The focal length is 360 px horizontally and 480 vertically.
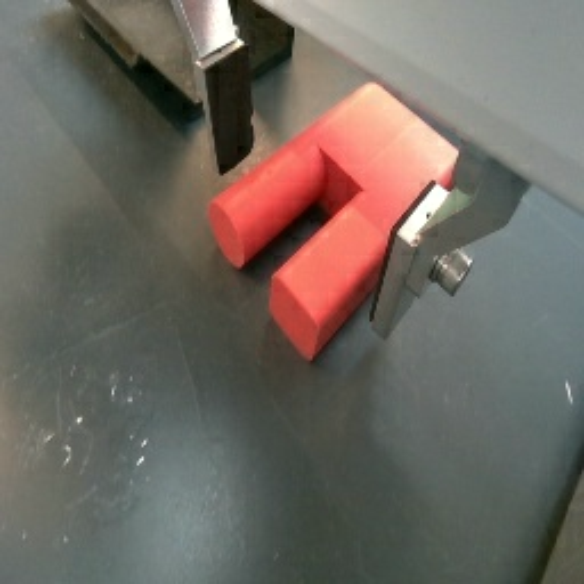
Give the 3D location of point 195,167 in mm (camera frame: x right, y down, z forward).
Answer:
(-45, -47, 179)

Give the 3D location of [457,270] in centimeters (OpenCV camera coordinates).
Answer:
(5.6, -0.5, 11.5)

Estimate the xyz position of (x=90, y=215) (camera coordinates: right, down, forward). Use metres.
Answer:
(-0.089, -0.026, 0.161)

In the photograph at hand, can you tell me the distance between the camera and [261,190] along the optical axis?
0.472 feet

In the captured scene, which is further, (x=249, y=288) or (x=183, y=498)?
(x=249, y=288)

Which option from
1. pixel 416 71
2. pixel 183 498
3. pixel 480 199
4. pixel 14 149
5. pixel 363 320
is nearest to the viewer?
pixel 416 71

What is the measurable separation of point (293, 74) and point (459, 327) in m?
0.148

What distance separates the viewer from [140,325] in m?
0.140

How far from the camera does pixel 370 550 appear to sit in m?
0.113

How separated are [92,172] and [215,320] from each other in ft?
0.292

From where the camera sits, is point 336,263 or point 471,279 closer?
point 336,263

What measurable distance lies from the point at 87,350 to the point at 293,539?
0.299ft

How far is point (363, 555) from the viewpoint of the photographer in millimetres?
112

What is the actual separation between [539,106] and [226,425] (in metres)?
0.110

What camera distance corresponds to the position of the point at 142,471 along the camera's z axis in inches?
4.65

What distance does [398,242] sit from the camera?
4.50 inches

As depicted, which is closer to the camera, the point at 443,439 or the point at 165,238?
the point at 443,439

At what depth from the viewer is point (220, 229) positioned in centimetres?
14.7

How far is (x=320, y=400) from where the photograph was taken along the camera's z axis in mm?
133

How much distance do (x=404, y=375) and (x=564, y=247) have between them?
0.349 ft

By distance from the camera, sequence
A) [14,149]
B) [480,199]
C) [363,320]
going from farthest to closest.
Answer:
[14,149] > [363,320] > [480,199]

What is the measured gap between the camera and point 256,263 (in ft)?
0.515

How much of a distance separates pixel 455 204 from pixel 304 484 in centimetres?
8.2
